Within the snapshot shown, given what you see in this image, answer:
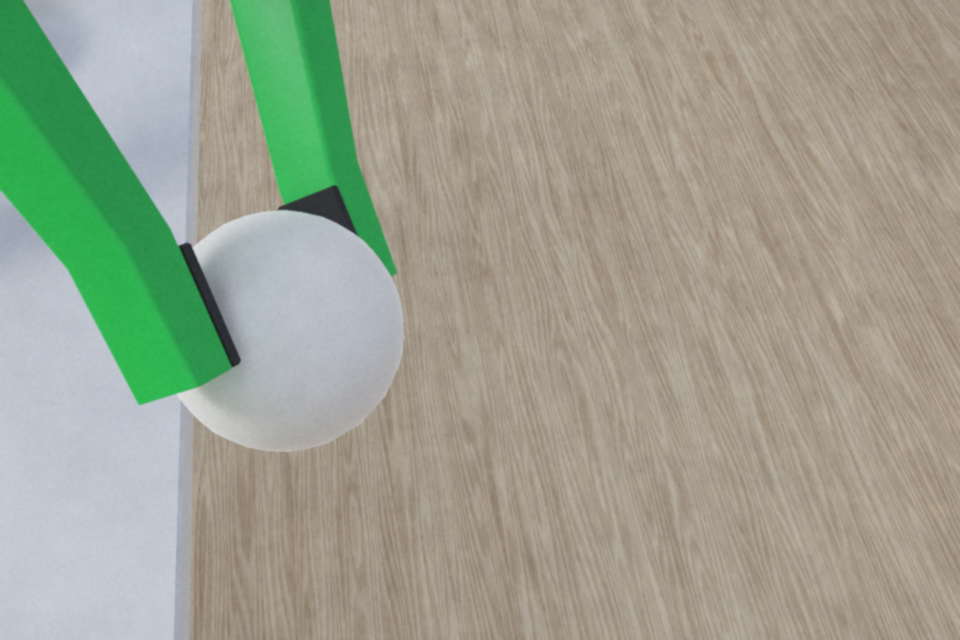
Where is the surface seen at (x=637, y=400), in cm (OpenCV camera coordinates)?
(24.4, 12.5, 173.4)

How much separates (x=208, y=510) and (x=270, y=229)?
146.7 cm

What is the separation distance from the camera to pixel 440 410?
1.71m

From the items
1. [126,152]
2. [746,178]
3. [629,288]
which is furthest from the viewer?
[746,178]

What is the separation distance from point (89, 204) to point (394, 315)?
0.181 ft

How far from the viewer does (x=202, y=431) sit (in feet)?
5.48

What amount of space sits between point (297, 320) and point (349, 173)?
0.05 meters

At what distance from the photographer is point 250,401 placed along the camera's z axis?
0.597 feet

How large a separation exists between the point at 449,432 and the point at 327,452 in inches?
7.24

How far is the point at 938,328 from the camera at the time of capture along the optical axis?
1.85m

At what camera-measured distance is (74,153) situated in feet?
0.52

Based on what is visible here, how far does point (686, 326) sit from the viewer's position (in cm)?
183.6

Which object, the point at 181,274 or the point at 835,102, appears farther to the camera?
the point at 835,102

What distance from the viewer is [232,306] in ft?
0.59

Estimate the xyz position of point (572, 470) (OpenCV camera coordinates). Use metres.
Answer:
(0.136, 0.221, 1.646)

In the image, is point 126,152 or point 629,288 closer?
point 126,152

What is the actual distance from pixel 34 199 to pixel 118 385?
43.8 centimetres

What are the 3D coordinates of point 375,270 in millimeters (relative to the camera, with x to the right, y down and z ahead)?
(-18, -9, 192)

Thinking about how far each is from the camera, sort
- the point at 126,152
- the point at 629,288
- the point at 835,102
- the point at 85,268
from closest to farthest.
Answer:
the point at 85,268
the point at 126,152
the point at 629,288
the point at 835,102

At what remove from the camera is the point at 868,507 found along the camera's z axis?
1.62 m

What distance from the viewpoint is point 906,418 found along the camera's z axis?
1727 mm

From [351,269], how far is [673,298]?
1.72 meters
